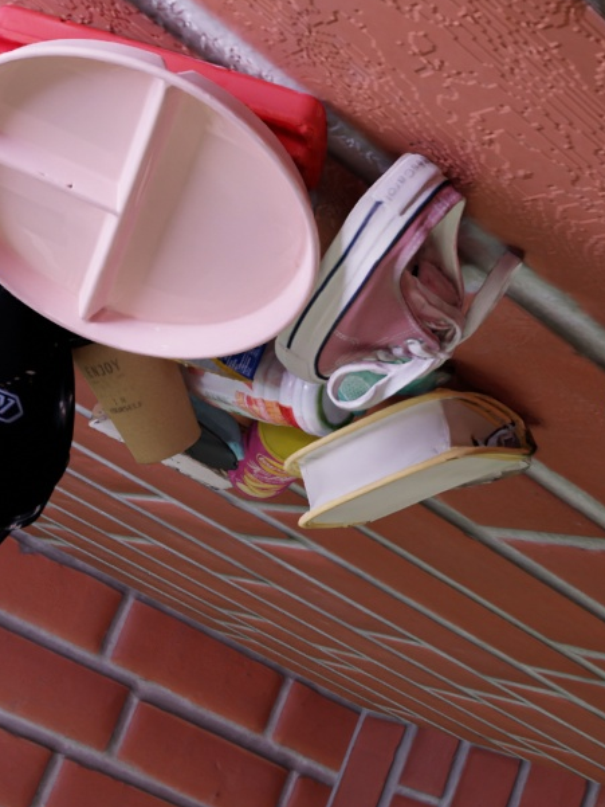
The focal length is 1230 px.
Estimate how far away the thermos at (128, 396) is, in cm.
100.6
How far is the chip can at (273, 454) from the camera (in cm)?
116.2
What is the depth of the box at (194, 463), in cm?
130.0
